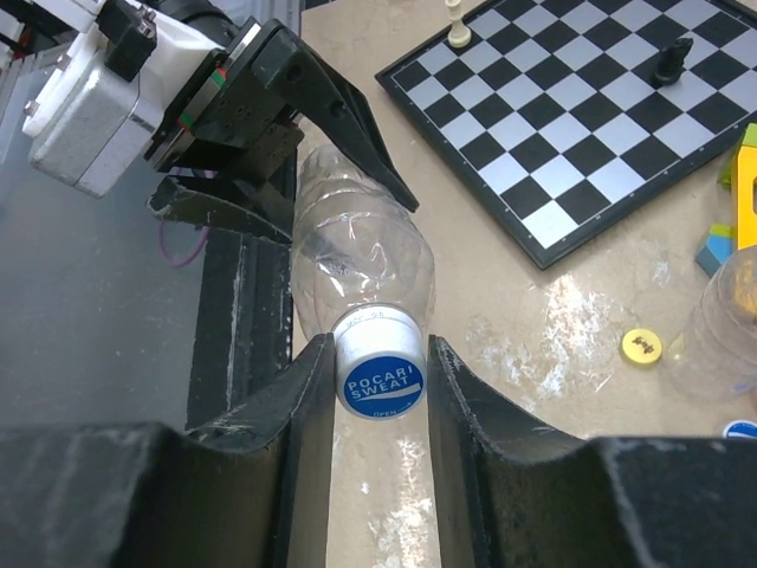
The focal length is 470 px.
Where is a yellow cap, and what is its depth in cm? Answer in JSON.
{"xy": [642, 346], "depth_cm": 36.5}
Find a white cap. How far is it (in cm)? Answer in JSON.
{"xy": [380, 340], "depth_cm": 13.7}
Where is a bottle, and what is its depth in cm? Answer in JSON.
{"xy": [361, 257], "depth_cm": 16.8}
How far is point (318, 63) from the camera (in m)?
0.203
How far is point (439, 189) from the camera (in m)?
0.486
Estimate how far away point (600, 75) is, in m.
0.458
